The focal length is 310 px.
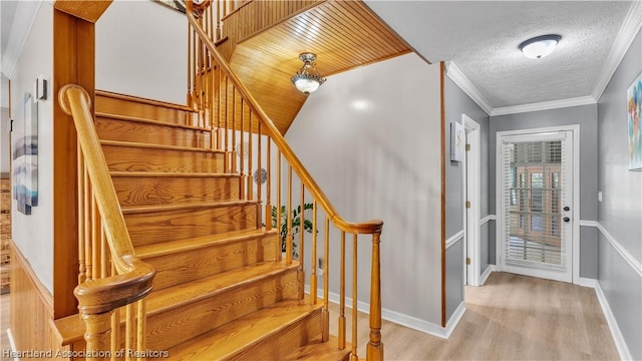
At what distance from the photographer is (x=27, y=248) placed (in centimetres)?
197

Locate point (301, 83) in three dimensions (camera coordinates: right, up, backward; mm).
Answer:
(-181, 894, -2836)

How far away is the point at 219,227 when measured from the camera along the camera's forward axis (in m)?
2.15

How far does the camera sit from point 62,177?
137 centimetres

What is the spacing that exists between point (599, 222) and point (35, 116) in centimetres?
532

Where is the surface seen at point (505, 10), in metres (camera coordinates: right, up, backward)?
(1.15, 1.06, -1.92)

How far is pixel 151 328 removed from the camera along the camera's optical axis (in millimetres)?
1402

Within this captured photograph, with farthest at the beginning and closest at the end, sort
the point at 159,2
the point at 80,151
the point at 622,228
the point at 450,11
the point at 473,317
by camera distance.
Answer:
1. the point at 159,2
2. the point at 473,317
3. the point at 622,228
4. the point at 450,11
5. the point at 80,151

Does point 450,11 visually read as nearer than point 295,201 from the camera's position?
Yes

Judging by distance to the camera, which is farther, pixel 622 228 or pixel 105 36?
pixel 105 36

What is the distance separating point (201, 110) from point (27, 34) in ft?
4.32

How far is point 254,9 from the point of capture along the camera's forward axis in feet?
8.93

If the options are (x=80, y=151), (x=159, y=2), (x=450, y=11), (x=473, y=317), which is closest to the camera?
(x=80, y=151)

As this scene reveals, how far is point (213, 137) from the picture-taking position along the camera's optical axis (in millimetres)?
2752

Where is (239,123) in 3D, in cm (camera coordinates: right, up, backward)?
(-101, 70, -379)

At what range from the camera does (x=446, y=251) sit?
2.77m

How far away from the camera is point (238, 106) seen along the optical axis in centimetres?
353

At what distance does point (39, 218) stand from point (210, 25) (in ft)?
9.30

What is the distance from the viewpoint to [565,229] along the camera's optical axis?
411 cm

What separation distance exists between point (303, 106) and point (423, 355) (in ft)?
9.39

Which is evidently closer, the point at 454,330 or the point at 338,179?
the point at 454,330

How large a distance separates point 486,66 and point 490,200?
2.37m

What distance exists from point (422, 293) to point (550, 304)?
65.3 inches
